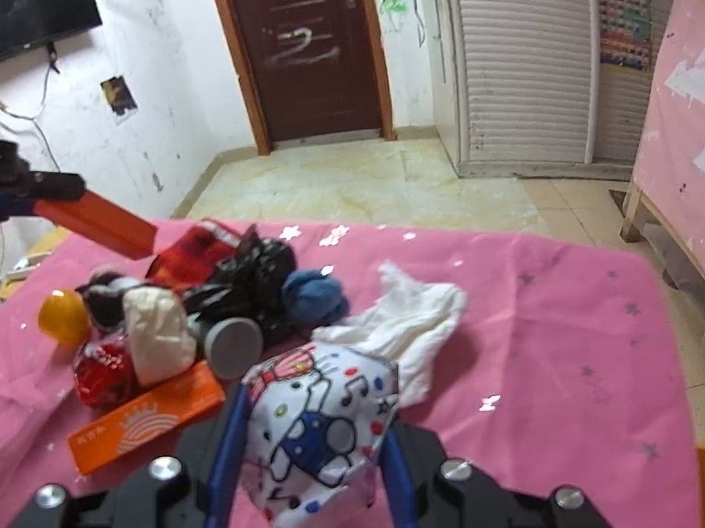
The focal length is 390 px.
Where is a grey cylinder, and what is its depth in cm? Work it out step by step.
Position in the image: (233, 346)
Edge pixels: (199, 349), (263, 348)
Size in pixels = sqrt((263 - 199)^2 + (349 - 348)^2) = 64 px
Real size ≈ 3.6 cm
Distance = focal length * real size / size in pixels = 390 * 3.6 / 64 = 21.9 cm
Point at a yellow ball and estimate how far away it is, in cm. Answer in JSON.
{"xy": [64, 318], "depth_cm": 24.4}
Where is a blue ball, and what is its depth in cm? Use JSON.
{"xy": [312, 295], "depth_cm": 20.8}
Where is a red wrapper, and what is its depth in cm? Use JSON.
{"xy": [105, 371], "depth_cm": 19.6}
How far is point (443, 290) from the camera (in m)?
0.195
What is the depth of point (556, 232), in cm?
136.0
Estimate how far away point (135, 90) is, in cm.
156.6
